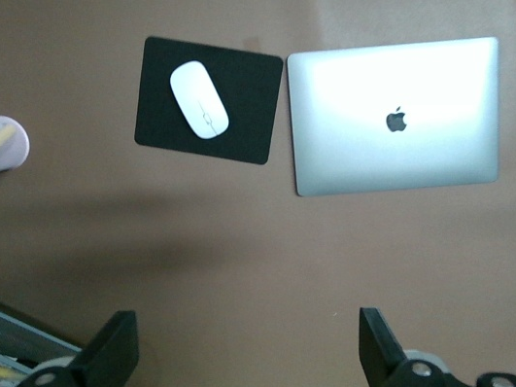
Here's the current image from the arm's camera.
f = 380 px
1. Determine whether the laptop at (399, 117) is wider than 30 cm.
No
